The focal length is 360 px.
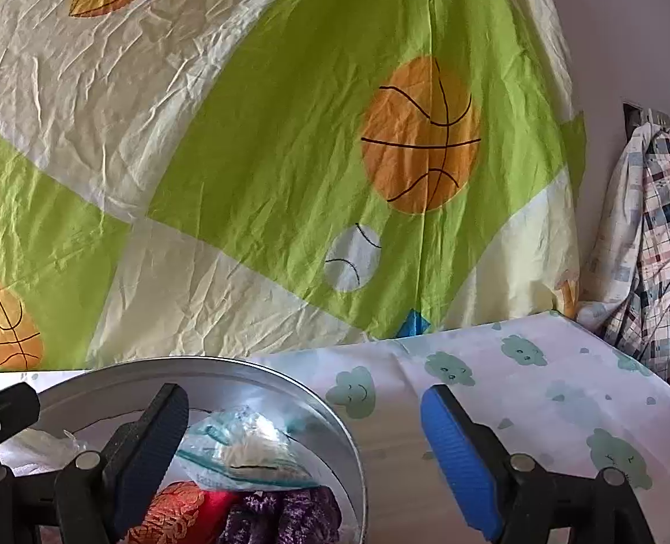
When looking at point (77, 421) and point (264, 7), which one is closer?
point (77, 421)

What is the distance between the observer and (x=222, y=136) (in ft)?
1.004

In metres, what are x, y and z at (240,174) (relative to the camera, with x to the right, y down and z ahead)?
(-0.091, -0.097, 0.329)

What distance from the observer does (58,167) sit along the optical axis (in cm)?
26.5

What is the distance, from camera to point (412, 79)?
31.7cm

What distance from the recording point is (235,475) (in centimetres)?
12.9

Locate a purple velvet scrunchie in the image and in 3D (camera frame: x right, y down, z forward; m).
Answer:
[282,525], at (-0.019, 0.103, 0.116)

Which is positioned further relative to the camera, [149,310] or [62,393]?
[149,310]

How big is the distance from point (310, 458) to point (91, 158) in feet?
1.091

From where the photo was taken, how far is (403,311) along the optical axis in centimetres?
39.4

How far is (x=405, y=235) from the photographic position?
36.5 cm

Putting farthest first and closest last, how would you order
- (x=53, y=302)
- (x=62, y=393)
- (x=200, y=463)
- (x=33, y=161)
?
(x=53, y=302) → (x=33, y=161) → (x=62, y=393) → (x=200, y=463)

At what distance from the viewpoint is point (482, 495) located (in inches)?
2.69

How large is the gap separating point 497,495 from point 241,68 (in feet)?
1.136

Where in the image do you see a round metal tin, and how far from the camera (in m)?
(346, 433), 0.165 m

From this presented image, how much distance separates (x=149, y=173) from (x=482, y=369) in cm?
37.1

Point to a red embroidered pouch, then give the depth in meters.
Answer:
(173, 525), 0.121 meters

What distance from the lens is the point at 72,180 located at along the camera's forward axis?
274mm

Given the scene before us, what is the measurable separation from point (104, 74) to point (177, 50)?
0.251 feet

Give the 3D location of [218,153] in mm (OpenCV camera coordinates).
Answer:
(-109, -115, 312)
